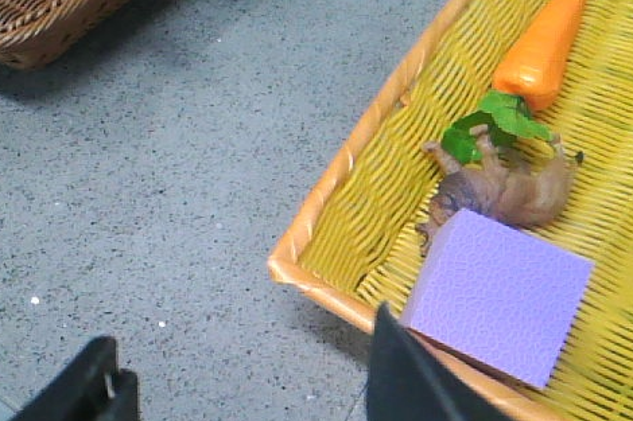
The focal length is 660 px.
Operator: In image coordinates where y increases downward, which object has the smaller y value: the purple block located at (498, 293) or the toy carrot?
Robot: the toy carrot
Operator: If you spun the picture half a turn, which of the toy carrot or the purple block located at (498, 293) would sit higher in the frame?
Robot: the purple block
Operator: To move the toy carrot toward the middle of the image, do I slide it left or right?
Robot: left
